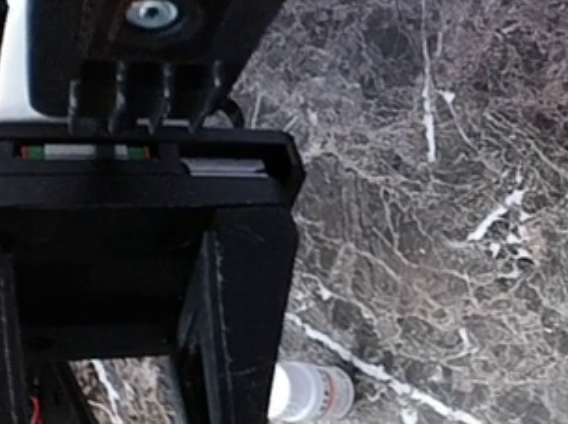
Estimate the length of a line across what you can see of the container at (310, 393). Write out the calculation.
True span ≈ 2.9 cm
Opposite edges: (309, 421), (316, 367)
Apparent span = √((316 − 309)² + (421 − 367)²) = 54 px
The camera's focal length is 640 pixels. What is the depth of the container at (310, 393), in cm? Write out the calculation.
Depth = focal length × true span ÷ apparent span = 640 × 2.9 ÷ 54 = 34.4 cm
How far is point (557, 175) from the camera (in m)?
0.32
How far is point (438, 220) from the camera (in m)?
0.36
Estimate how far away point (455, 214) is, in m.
0.35
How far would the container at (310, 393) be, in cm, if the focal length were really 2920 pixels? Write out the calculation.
Depth = focal length × true span ÷ apparent span = 2920 × 2.9 ÷ 54 = 156.8 cm
